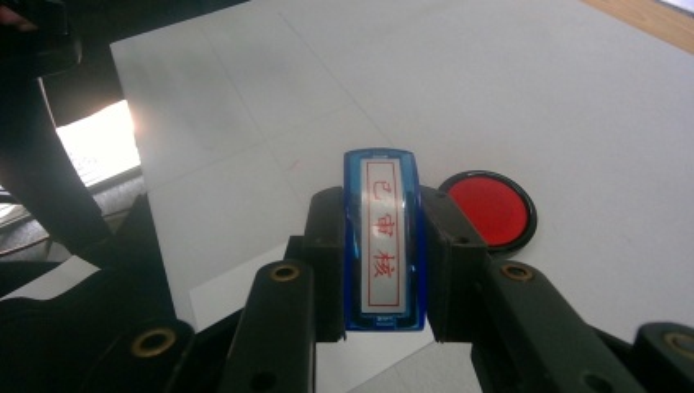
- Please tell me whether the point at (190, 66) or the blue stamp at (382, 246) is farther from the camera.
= point at (190, 66)
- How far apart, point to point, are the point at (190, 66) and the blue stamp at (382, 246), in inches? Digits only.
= 15.1
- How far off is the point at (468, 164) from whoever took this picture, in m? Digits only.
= 0.284
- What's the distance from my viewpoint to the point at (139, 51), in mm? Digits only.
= 414
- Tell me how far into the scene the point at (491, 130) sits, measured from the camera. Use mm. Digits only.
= 303
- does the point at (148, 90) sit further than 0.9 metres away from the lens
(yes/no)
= No.
